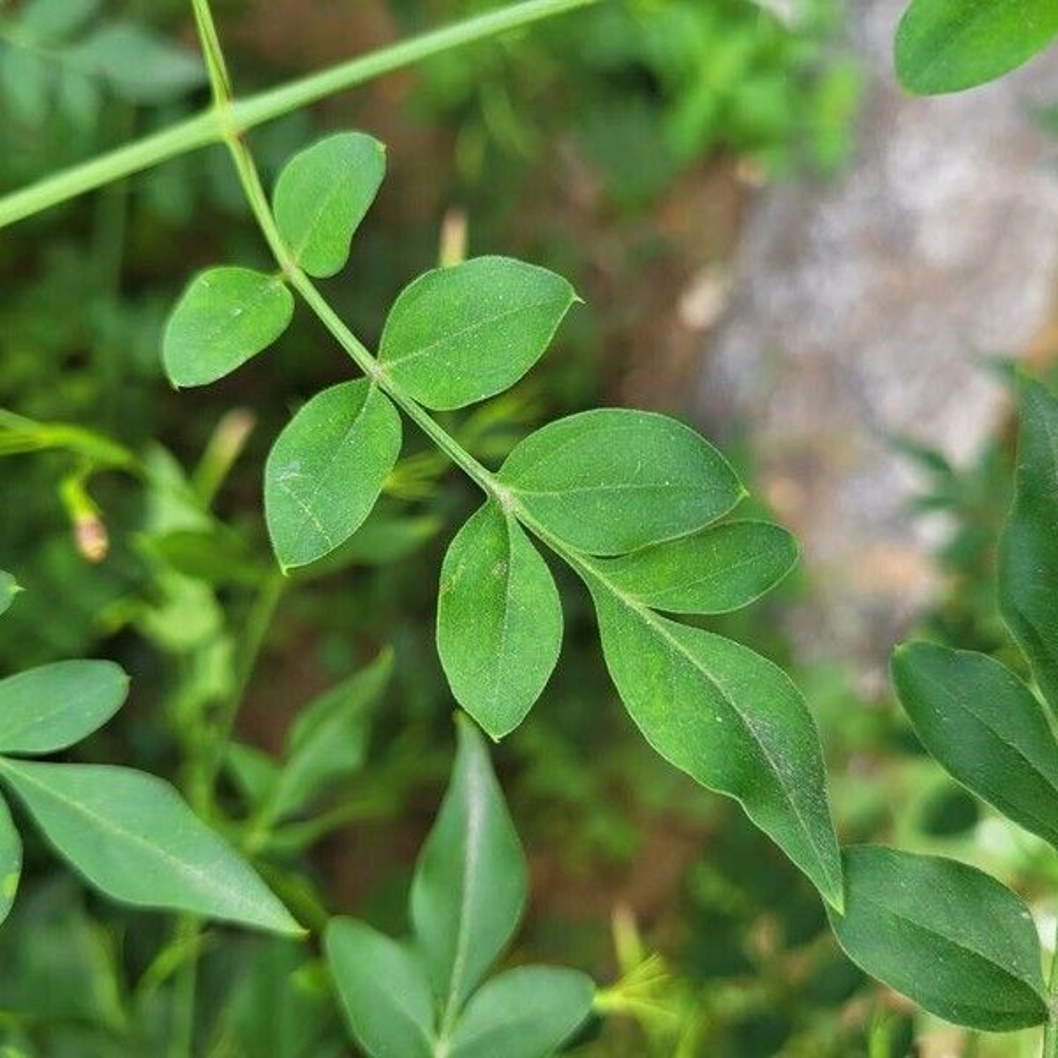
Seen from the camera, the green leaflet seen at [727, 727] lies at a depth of 6.5 inches.
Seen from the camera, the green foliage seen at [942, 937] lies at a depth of 6.7 inches.
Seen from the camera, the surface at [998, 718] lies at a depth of 6.7 inches.
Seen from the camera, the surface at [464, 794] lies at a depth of 8.0 inches.
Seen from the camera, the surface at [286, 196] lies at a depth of 7.0 inches.
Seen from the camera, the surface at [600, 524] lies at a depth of 6.7 inches.
